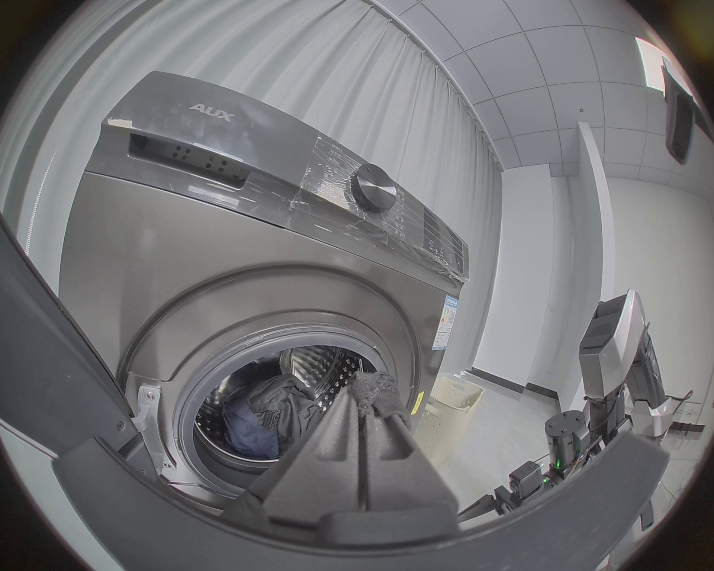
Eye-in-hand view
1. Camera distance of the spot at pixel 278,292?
Approx. 18.6 cm.
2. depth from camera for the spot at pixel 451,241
Approx. 33.6 cm.
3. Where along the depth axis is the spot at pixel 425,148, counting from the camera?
Approx. 109.9 cm.
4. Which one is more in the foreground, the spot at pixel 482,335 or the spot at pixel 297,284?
The spot at pixel 297,284.
